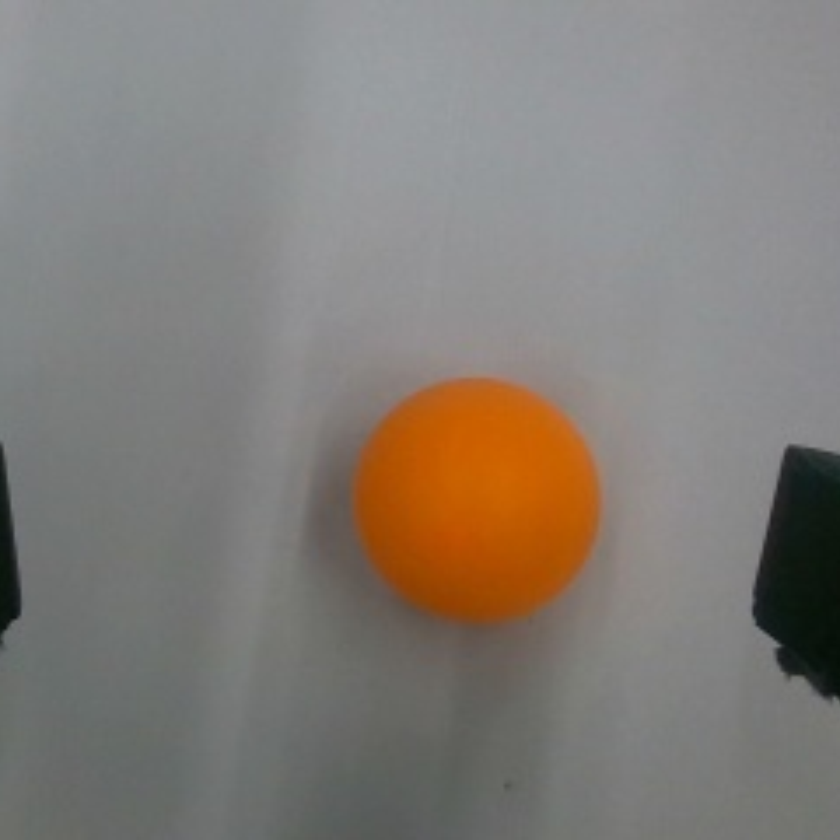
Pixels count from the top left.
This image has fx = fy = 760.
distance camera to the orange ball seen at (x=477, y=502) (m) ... 0.113
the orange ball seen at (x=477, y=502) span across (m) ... 0.039
